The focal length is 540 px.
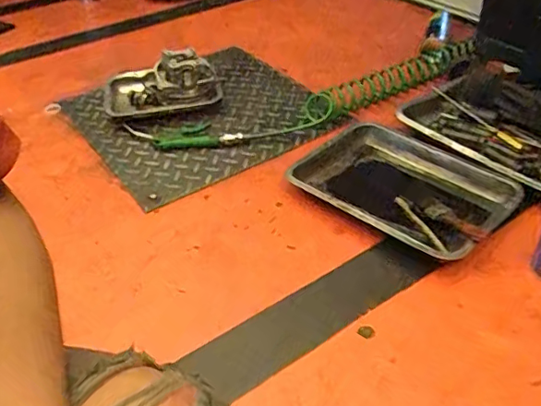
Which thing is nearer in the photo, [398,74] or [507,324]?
[507,324]

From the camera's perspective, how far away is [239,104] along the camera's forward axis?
1282 millimetres

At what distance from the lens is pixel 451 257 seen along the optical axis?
812 mm

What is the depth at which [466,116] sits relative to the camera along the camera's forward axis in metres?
1.179

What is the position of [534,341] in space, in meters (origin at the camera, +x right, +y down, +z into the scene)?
(0.363, 0.191, 0.739)

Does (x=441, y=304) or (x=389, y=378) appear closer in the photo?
(x=389, y=378)

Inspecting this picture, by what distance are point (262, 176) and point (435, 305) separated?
0.401m

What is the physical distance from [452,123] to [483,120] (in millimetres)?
78

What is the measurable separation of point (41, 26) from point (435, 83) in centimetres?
148.2

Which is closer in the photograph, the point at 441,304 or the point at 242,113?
the point at 441,304

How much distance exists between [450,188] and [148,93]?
0.729m

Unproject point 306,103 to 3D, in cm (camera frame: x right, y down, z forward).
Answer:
(8.2, -22.9, 124.2)

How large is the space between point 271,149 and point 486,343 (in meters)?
0.585

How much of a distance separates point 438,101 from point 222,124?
1.626ft

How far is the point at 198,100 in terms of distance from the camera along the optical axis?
4.027 feet

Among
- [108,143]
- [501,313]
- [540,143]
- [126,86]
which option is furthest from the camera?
[126,86]

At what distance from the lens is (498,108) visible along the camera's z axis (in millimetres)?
1121

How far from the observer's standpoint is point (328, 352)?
0.727m

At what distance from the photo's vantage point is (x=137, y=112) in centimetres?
126.0

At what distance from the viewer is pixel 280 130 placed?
121.2cm

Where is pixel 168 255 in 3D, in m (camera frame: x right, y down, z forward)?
(-0.169, 0.087, 0.891)

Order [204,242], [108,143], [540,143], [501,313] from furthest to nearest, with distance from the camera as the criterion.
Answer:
[108,143] > [540,143] > [204,242] > [501,313]

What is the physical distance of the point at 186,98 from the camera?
1.242m
